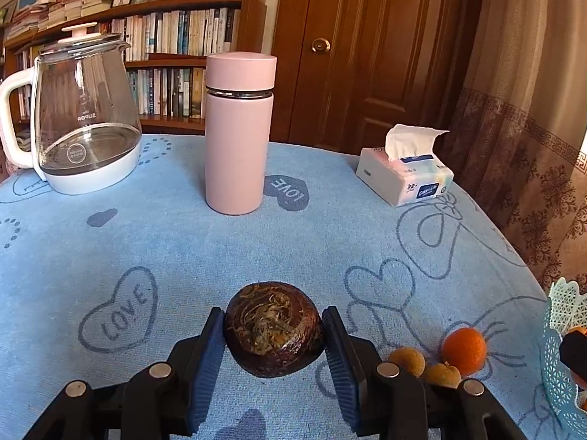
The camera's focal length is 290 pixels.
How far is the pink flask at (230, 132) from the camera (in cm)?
27.2
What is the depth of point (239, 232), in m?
0.284
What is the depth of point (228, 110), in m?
0.237
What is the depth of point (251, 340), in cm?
10.3
